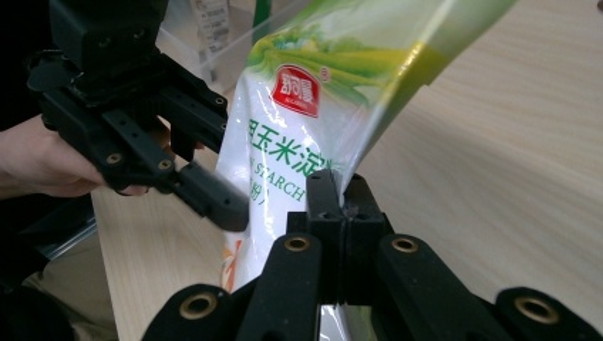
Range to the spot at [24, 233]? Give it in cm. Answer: 114.3 cm
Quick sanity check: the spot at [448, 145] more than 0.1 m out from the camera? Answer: yep
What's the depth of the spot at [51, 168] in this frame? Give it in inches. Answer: 7.5 in
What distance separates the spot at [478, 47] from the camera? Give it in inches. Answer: 11.9 in
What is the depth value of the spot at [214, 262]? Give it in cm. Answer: 24.2 cm
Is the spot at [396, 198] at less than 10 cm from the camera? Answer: nope
